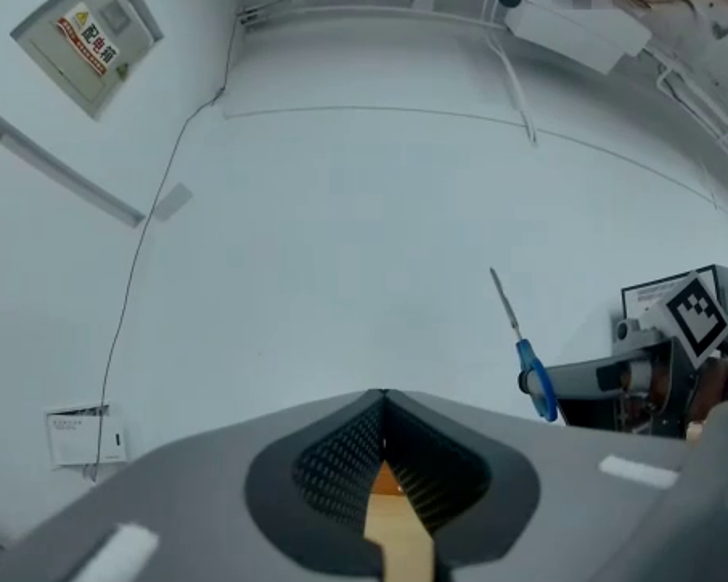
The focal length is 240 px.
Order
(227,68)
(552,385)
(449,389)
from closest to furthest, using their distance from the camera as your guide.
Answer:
(552,385) → (449,389) → (227,68)

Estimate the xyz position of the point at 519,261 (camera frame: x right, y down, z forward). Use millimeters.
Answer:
(614, -109, 842)

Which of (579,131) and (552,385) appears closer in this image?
(552,385)

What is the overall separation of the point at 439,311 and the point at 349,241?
41.3 centimetres

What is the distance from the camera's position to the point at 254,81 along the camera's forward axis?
42.40 inches

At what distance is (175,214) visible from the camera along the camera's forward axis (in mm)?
947

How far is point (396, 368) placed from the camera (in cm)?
80.0

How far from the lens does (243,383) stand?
812mm

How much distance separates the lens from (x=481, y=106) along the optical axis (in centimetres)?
99.2

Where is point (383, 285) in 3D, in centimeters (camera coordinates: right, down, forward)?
(6.8, -1.9, 85.3)

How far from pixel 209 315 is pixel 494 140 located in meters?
1.480

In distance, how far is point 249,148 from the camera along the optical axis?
0.993 meters

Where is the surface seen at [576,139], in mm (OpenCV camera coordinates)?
(1227, -863, 946)

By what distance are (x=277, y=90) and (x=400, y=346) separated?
1447 mm

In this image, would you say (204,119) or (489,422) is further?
(204,119)

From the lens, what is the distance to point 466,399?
76.5 centimetres

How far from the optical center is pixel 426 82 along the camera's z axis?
103.0 cm

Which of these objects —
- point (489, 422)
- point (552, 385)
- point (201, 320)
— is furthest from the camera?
point (201, 320)

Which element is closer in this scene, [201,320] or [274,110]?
[201,320]

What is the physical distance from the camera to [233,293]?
871 millimetres

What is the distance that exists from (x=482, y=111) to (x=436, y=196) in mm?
651

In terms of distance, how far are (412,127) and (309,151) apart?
494mm

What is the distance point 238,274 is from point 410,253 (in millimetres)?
659
